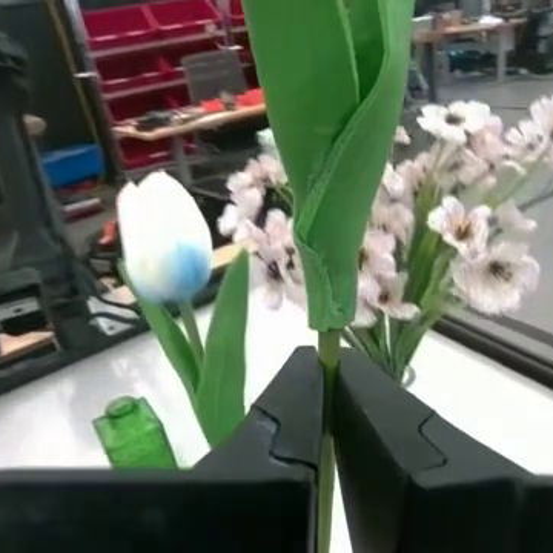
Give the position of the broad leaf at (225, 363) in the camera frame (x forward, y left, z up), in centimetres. (17.5, 2.1, -3.0)
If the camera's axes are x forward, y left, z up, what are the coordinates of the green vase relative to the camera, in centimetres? (43.1, 13.4, -13.0)
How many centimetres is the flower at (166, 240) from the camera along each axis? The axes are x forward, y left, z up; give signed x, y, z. (17.2, 4.0, 1.3)
